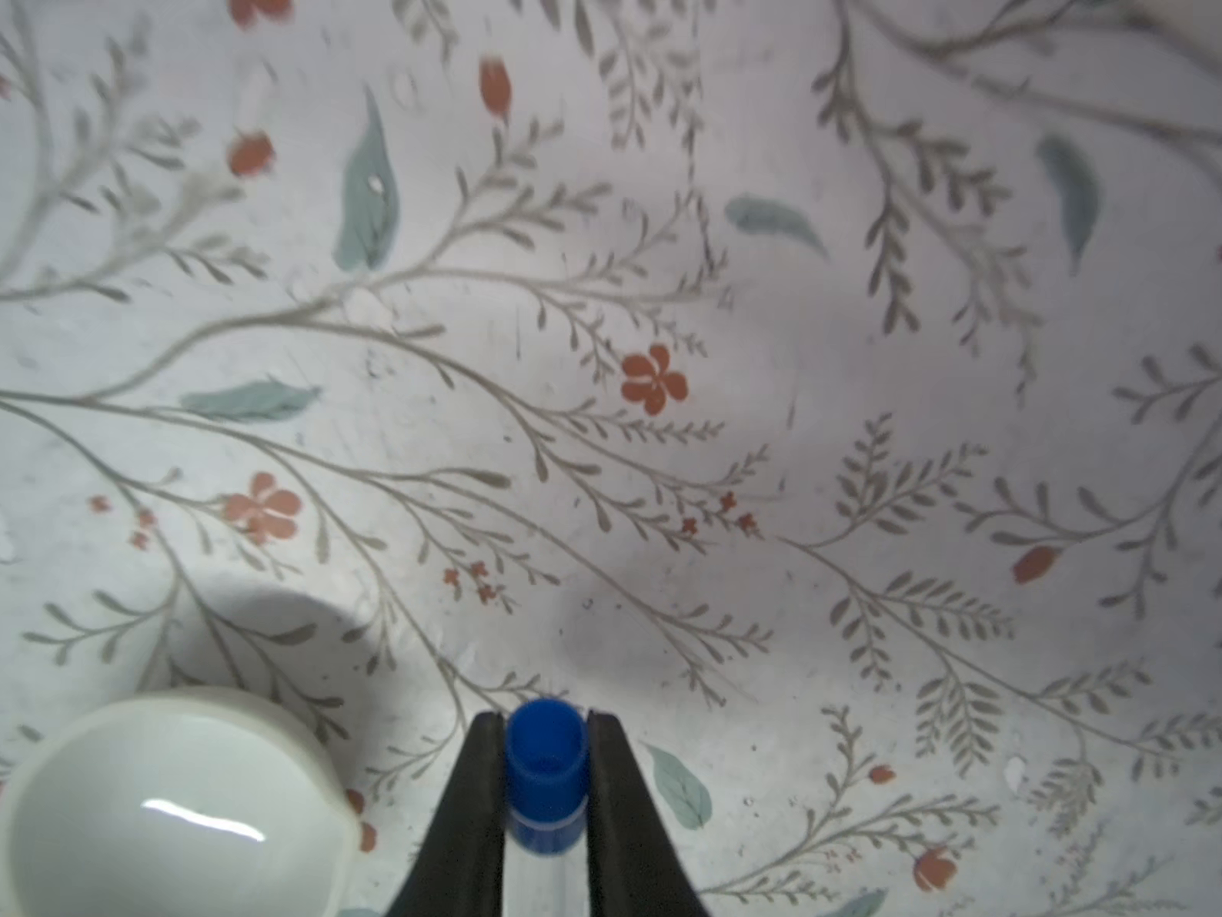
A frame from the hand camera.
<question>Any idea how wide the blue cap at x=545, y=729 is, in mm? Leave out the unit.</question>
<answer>12</answer>
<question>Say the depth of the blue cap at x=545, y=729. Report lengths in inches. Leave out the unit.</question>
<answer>3.2</answer>
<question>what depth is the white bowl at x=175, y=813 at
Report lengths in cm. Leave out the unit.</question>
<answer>11.8</answer>
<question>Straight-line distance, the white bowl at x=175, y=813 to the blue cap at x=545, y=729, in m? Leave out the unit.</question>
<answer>0.098</answer>
